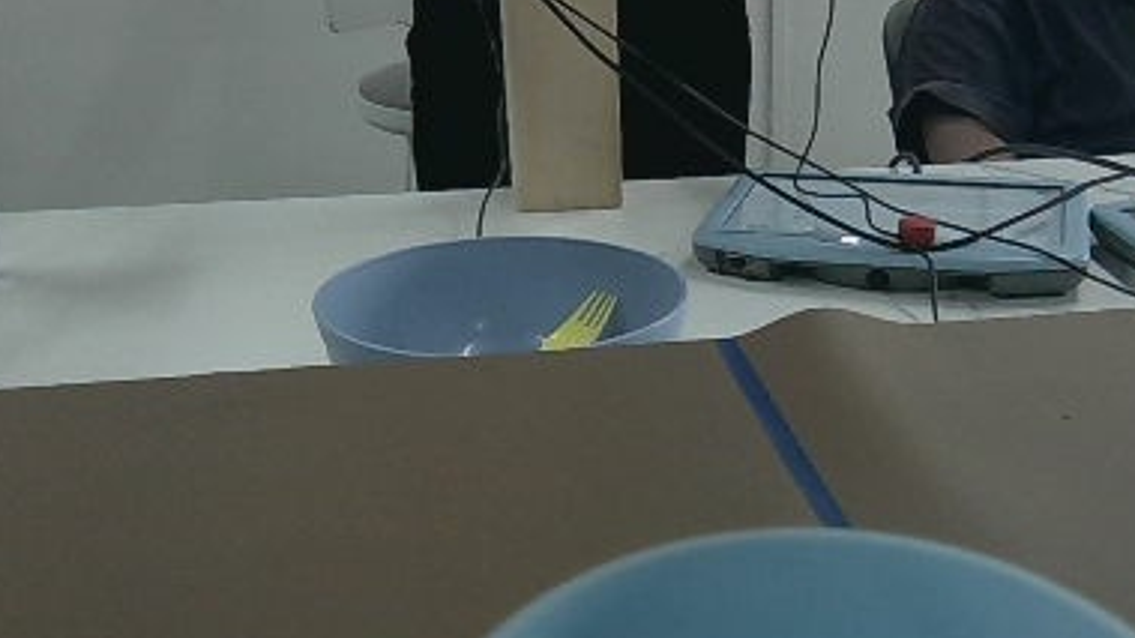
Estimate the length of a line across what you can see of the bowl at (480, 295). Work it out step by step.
Physical size ≈ 19.6 cm
Opposite edges: (312, 307), (683, 283)
Size in pixels = sqrt((683 - 312)^2 + (307 - 283)^2) = 372 px
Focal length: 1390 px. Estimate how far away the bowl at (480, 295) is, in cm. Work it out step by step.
Distance = focal length * physical size / size in pixels = 1390 * 19.6 / 372 = 73.2 cm
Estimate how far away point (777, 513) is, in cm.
49.7
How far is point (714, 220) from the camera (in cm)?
109.8
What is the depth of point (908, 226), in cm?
101.7
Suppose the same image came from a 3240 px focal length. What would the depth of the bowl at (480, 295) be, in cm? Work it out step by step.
Distance = focal length * physical size / size in pixels = 3240 * 19.6 / 372 = 170.7 cm
